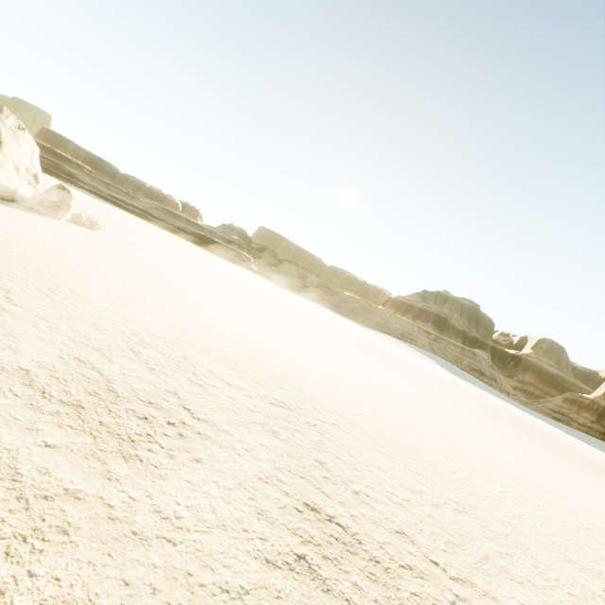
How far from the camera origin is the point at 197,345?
7.19 m

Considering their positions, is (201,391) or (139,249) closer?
(201,391)

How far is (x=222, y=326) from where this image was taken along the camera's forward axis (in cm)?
1020

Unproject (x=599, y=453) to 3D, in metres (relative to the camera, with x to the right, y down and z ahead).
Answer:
(39.37, 19.97, 40.06)

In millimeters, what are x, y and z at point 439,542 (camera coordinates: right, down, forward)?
(1852, 3249, 4102)

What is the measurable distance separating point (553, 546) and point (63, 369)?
346 inches

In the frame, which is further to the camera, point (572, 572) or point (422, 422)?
point (422, 422)

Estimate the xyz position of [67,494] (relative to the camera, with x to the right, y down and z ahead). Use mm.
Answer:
(-1860, 1523, 2395)

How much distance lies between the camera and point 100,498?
2.49 metres

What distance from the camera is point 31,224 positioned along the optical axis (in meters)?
11.7

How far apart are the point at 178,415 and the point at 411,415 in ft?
28.9

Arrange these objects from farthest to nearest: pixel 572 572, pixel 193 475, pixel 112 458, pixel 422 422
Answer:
1. pixel 422 422
2. pixel 572 572
3. pixel 193 475
4. pixel 112 458

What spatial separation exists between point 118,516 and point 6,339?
3.10m

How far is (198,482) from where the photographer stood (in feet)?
10.3

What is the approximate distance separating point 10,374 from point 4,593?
8.03 ft

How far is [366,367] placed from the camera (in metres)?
16.6

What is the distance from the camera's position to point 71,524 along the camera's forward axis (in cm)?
220

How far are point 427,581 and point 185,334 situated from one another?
21.3 ft

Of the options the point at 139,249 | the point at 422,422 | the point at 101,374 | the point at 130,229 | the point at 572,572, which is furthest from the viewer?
the point at 130,229

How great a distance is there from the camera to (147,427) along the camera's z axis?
3592 millimetres

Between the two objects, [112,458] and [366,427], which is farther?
[366,427]

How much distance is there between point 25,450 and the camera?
2588 mm

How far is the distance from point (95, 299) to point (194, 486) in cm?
574
